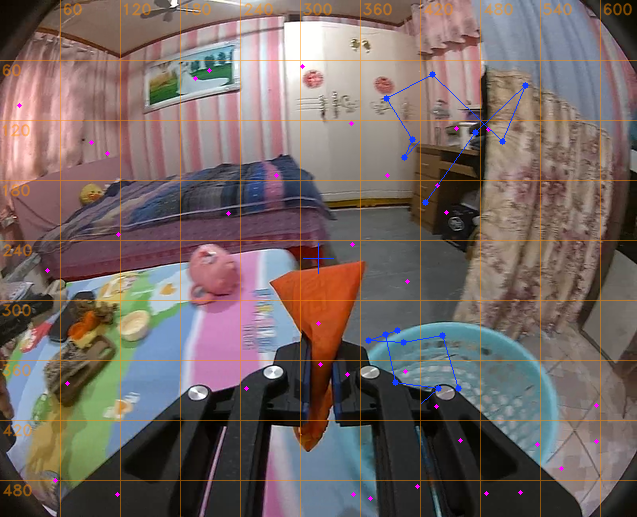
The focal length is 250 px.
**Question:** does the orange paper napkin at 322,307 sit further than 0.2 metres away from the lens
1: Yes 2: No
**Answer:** 2: No

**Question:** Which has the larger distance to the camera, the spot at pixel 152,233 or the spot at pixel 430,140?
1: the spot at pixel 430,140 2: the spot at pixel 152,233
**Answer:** 1: the spot at pixel 430,140

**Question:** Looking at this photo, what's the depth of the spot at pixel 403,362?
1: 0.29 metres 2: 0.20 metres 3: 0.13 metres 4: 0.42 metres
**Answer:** 1: 0.29 metres

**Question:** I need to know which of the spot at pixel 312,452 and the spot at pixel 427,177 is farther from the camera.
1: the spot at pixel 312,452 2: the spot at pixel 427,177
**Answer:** 2: the spot at pixel 427,177

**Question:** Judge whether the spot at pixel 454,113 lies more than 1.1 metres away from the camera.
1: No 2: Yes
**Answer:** 2: Yes

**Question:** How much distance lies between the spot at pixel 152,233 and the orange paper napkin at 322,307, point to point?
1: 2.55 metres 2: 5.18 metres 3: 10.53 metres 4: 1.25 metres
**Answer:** 4: 1.25 metres

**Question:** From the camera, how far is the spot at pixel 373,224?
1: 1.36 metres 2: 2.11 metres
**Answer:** 2: 2.11 metres

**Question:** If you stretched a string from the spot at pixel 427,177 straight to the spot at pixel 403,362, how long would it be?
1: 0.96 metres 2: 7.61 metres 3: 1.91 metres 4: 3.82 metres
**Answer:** 3: 1.91 metres

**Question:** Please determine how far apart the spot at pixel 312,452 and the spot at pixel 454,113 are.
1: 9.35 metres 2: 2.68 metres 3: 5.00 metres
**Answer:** 2: 2.68 metres

